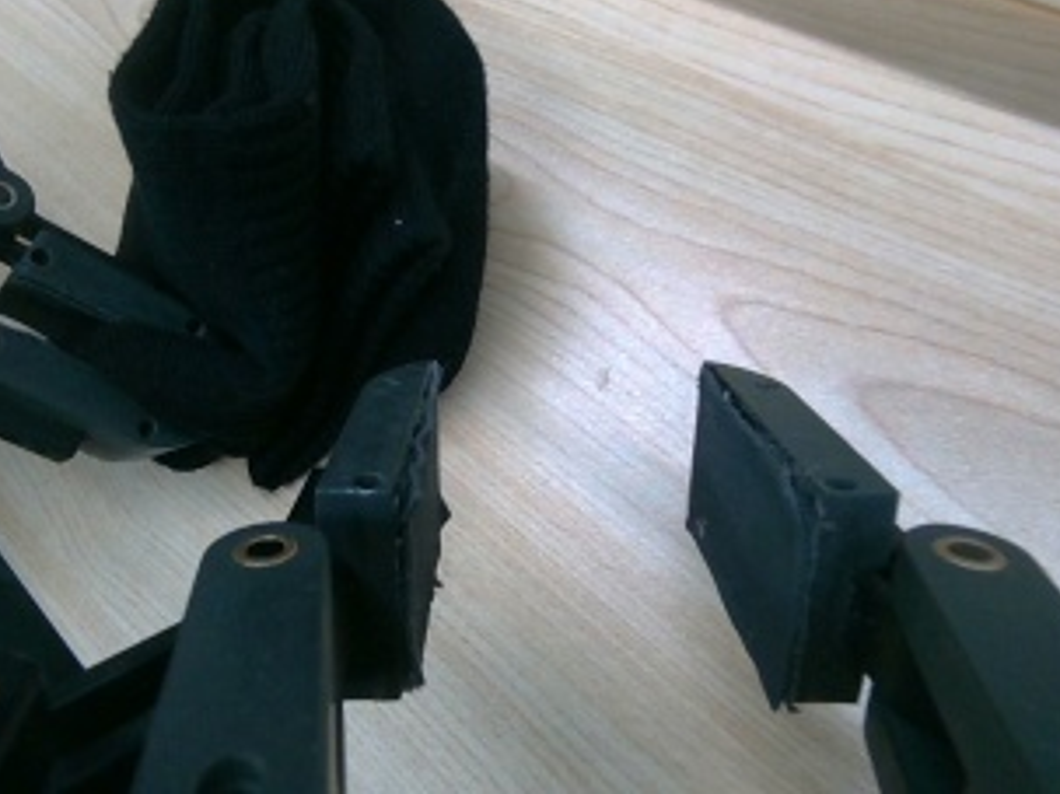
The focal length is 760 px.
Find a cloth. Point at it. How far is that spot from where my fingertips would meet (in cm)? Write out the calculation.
Where the fingertips would meet: at (562, 418), depth ~ 11.2 cm
Cloth: at (306, 201), depth ~ 12.7 cm
Ahead = object depth - fingertip depth = 12.7 - 11.2 = 1.5 cm
Right of the fingertips ~ -4.2 cm
Down from the fingertips ~ -3.5 cm
Distance = sqrt(ahead**2 + right**2 + down**2) = sqrt(1.5**2 + (-4.2)**2 + (-3.5)**2) = 5.7 cm
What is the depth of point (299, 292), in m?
0.133
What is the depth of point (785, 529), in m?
0.075
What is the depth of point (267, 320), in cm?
13.4
